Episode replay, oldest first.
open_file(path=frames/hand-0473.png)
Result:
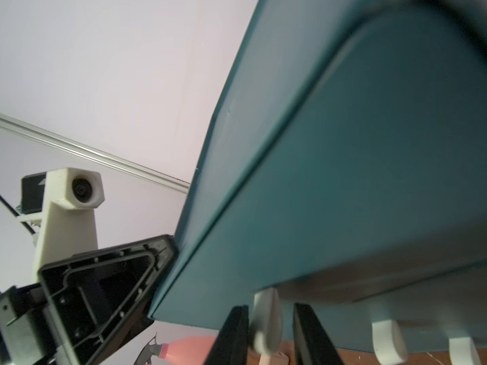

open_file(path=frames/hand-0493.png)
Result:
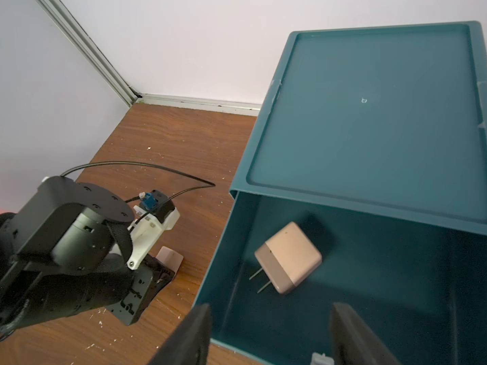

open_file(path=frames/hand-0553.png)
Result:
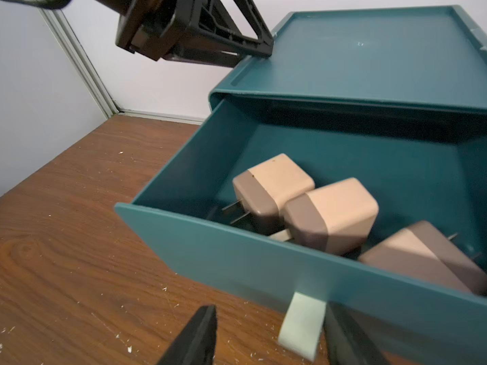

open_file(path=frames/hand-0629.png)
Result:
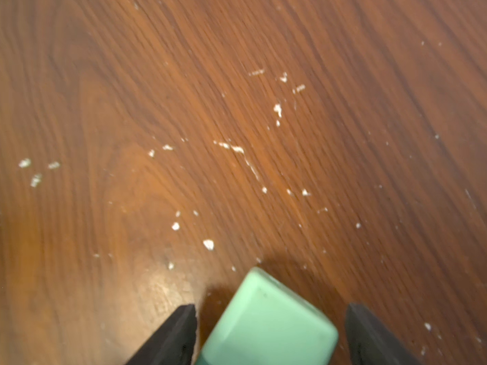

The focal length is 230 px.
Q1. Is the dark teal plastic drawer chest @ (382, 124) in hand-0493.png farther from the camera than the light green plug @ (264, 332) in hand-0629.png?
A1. Yes

